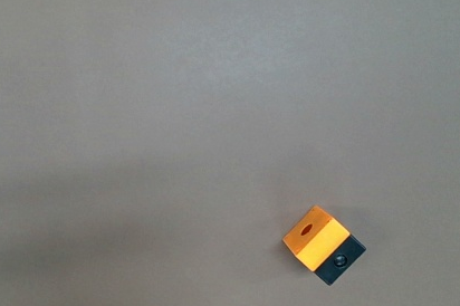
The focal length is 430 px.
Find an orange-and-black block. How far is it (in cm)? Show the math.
Pixel: (318, 240)
Endpoints: (299, 222), (348, 268)
Span in pixels = √((348 - 299)² + (268 - 222)²) = 67 px
True span ≈ 8.9 cm
Distance from the camera = focal length · true span / span in pixels = 430 · 8.9 / 67 = 57.1 cm
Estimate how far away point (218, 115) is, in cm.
60.7
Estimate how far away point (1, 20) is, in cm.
58.6
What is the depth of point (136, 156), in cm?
61.7
